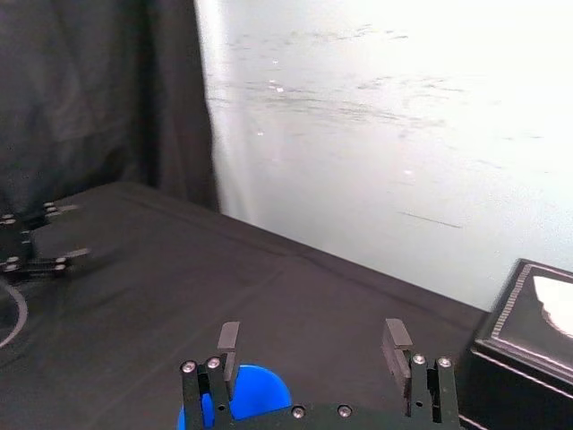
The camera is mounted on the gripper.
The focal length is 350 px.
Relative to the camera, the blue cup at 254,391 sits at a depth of 244 mm.
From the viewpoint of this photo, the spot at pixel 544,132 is 502 mm away.
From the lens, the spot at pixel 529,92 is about 496 mm away.
